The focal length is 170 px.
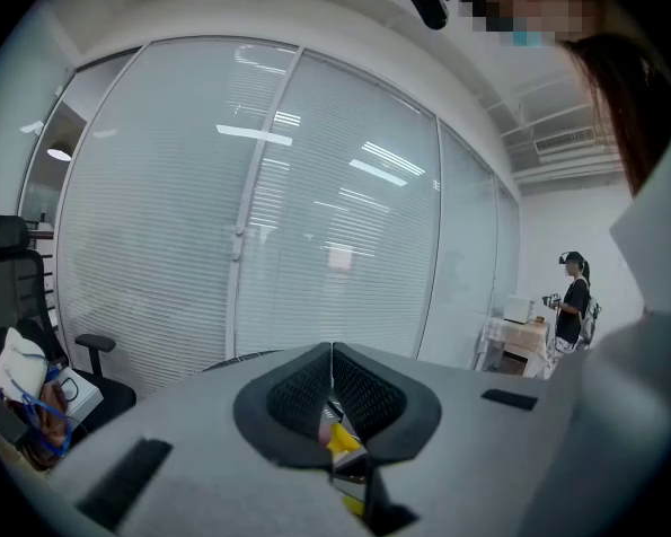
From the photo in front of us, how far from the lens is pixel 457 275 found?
110.2 centimetres

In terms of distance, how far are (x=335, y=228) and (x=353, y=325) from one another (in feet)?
1.570

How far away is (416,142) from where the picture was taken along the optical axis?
87.7 cm

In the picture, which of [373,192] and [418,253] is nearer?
[373,192]

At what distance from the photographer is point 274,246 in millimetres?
657

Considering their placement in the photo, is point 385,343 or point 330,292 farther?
point 385,343

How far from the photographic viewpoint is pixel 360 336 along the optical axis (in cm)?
84.7

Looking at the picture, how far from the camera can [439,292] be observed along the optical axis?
103.6cm

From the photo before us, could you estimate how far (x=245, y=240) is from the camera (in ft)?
1.998

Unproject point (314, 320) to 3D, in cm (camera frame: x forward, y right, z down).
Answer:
(75.0, -9.6, 23.8)

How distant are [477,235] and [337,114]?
1386 millimetres

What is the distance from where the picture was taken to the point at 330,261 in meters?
0.751

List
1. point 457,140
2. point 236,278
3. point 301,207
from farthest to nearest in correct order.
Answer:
1. point 457,140
2. point 301,207
3. point 236,278

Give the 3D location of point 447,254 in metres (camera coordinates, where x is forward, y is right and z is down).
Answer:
(1.031, 0.752, -0.089)

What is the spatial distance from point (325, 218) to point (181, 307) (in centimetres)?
71.7

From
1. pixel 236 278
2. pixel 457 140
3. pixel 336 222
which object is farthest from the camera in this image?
pixel 457 140

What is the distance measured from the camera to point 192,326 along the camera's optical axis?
0.556 meters

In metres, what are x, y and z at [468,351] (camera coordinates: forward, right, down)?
(1.353, 1.308, 0.827)

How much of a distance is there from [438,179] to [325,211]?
844 millimetres

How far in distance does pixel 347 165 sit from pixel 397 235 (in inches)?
17.28

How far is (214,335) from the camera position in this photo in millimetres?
595

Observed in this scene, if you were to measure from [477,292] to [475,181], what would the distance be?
98.5 centimetres

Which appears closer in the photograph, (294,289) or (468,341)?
(294,289)
